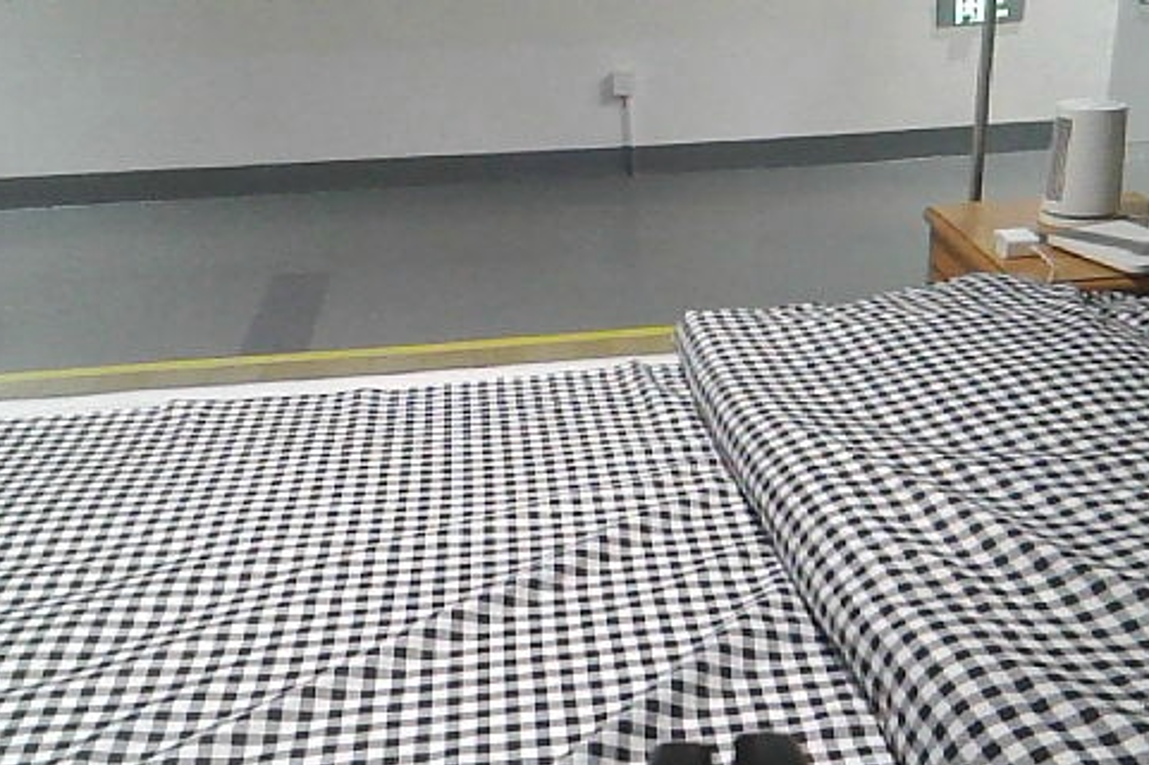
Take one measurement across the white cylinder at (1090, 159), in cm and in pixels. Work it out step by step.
Physical span ≈ 11.0 cm
Edges: (1052, 155), (1121, 163)
Apparent span = sqrt((1121 - 1052)^2 + (163 - 155)^2) = 69 px
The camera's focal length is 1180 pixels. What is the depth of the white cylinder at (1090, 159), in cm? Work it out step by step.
Depth = focal length * physical span / apparent span = 1180 * 11.0 / 69 = 188.1 cm
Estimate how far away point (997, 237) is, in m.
1.892
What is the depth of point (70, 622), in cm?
97.1
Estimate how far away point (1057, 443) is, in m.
1.045
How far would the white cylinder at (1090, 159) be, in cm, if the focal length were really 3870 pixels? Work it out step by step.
Depth = focal length * physical span / apparent span = 3870 * 11.0 / 69 = 617.0 cm
